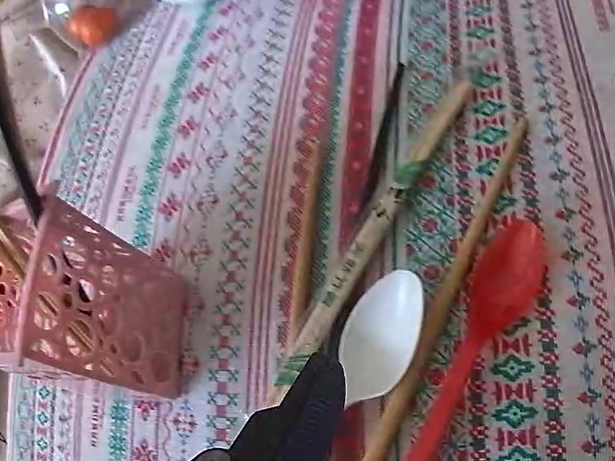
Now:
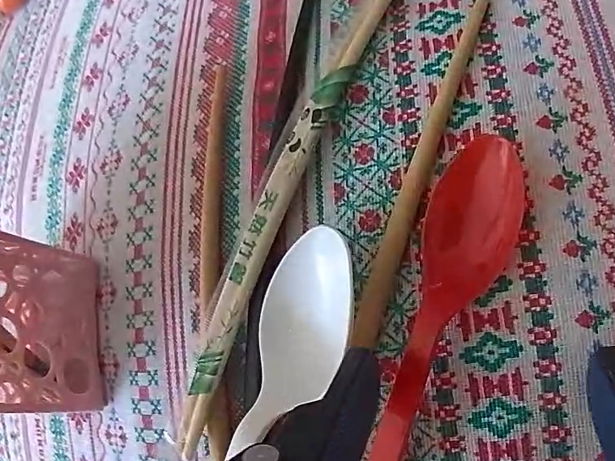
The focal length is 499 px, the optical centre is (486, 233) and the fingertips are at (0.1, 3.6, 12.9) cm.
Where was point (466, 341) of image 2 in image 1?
[495, 359]
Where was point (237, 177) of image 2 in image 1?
[326, 230]
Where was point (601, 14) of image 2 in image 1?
[606, 139]
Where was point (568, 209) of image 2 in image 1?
[572, 274]
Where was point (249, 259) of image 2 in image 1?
[340, 290]
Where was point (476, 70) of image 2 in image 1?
[514, 173]
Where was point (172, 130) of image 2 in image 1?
[269, 186]
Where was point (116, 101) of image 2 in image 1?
[214, 153]
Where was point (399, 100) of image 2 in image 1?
[458, 190]
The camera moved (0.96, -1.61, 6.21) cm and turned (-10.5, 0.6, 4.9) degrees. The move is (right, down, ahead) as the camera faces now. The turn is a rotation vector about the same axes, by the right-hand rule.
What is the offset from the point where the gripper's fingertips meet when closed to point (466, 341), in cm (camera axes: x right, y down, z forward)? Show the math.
Same point in image 1: (495, 359)
Lens distortion: small
Corrected for the turn = (495, 359) rotated by (10.5, -0.6, -4.9) degrees = (496, 264)
Disparity in y = 264 - 341 = -77 px
Pixels from centre = 264 - 233 = 31 px
Depth = (focal length · move down - pixels from centre · move ahead) / disparity = (499 · (-1.61) - 31 · 6.21) / (-77) = (-803.39 - 192.51) / (-77) = -995.9 / (-77) = 12.9 cm
Right of the camera = (x - centre x) · depth / focal length = (466 - 486) · 12.9 / 499 = -0.5 cm
Down from the camera = (y - centre y) · depth / focal length = (341 - 233) · 12.9 / 499 = 2.8 cm
From the fingertips = (right, down, depth) - fingertips = (-0.5, 2.8, 12.9) - (0.1, 3.6, 12.9) = (-0.6, -0.8, 0.0) cm
Between the fingers? yes
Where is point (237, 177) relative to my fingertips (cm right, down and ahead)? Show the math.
Same point in image 1: (326, 230)
Lens distortion: too large to triangulate
Depth by eye ≈ 16.1 cm
Right of the camera ≈ -8.9 cm
Down from the camera ≈ -2.0 cm
From the fingertips = (right, down, depth) - fingertips = (-8.9, -2.0, 16.1) - (0.1, 3.6, 12.9) = (-9.0, -5.6, 3.2) cm
Between the fingers? no
